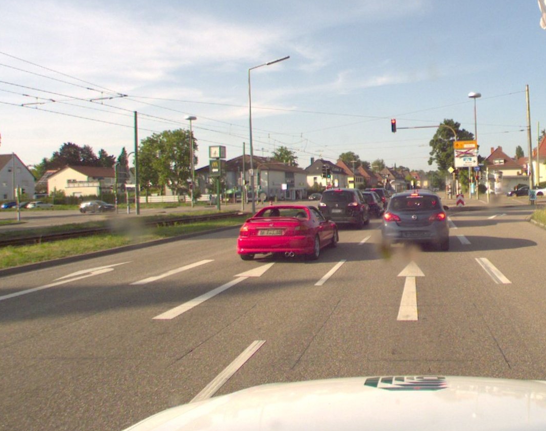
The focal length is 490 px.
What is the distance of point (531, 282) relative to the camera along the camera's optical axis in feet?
23.9

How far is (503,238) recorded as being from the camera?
13.6 m

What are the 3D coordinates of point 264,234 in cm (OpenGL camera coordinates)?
(-7, -41, -1098)

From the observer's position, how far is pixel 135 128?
5202cm

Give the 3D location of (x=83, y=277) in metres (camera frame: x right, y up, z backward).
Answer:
(-3.24, -1.09, -10.21)

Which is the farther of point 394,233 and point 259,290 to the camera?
point 394,233

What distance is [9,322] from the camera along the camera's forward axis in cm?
698

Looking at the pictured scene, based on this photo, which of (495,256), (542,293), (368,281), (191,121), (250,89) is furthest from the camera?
(191,121)

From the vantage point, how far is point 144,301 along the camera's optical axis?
25.3 ft

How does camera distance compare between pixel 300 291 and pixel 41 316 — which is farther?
pixel 300 291

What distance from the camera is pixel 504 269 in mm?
8603

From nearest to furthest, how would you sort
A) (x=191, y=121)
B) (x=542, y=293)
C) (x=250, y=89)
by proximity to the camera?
(x=542, y=293) < (x=250, y=89) < (x=191, y=121)

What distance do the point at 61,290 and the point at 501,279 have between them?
23.3ft

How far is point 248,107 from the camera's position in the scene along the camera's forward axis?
28519 millimetres

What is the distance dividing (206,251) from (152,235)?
13.4ft

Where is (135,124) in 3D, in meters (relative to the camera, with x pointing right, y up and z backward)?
(-12.35, 8.71, -51.98)

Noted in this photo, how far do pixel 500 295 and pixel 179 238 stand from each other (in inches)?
488

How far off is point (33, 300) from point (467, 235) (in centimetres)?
1168

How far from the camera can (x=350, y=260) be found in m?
10.8

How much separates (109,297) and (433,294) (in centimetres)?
473

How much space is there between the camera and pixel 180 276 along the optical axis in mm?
9795

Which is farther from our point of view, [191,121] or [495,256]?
[191,121]

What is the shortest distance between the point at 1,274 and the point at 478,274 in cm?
894
